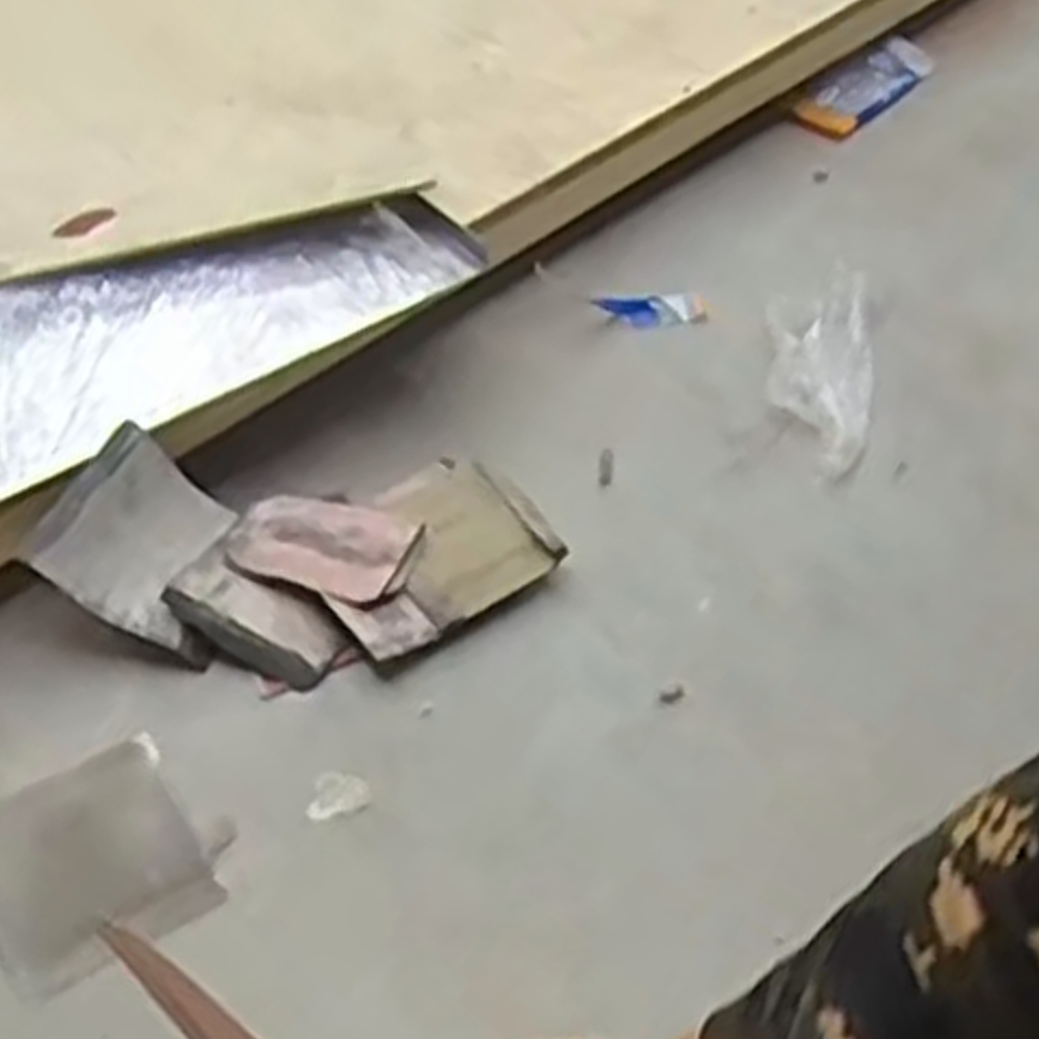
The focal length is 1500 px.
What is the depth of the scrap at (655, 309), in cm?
118.7
